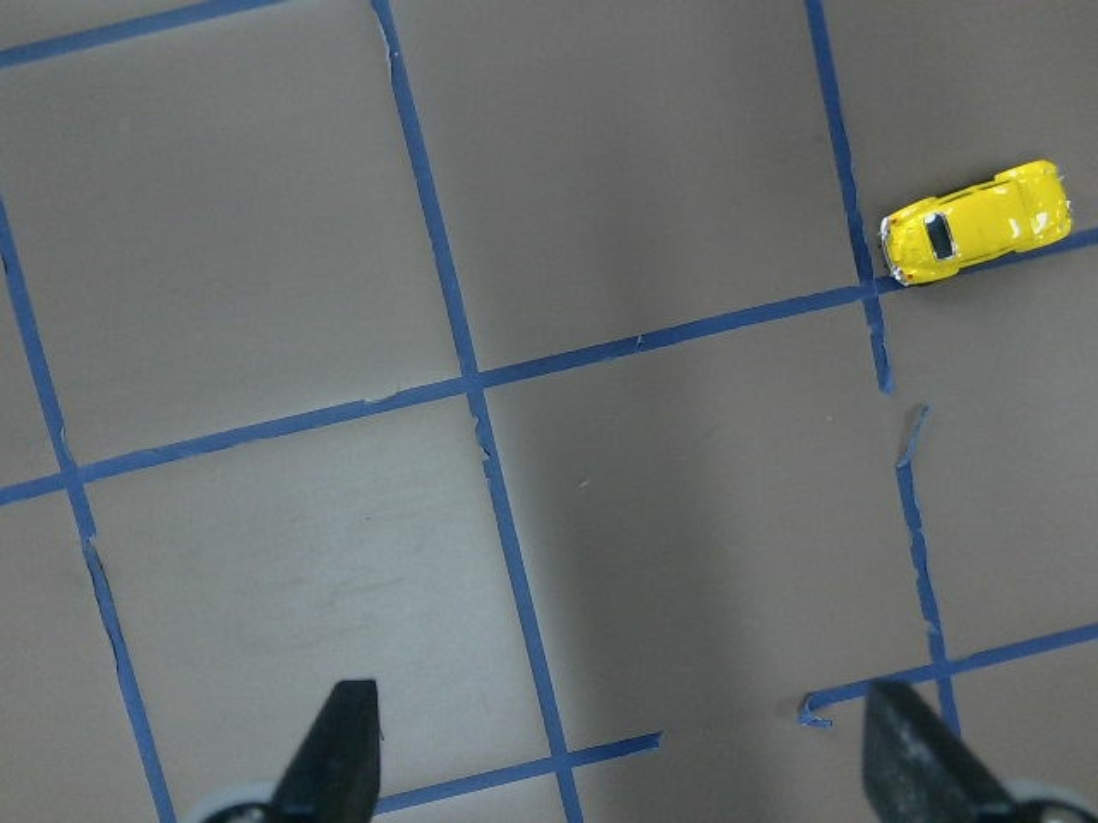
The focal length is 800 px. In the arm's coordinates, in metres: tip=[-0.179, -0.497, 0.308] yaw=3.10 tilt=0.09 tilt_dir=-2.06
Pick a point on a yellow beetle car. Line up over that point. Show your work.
Yellow beetle car: at (1016, 213)
Going straight down, the gripper lands at: (558, 494)
Gap right in the image ≈ 0.254 m
Gap up in the image ≈ 0.155 m
Image right, in the arm's axes = (cos(yaw), sin(yaw)) = (cos(3.10), sin(3.10)) = (-0.999, 0.042)
Image up, in the arm's axes = (-sin(yaw), cos(yaw)) = (-0.042, -0.999)
Move = gap right × image right + gap up × image up = 0.254 × (-0.999, 0.042) + 0.155 × (-0.042, -0.999) = (-0.260, -0.144) m
New position = tip + move = (-0.179, -0.497) + (-0.260, -0.144) = (-0.439, -0.641) m
Length of the move = √((-0.260)² + (-0.144)²) = 0.297 m
Lined up already (within 0.02 m)? 0.297 ≥ 0.02, so no
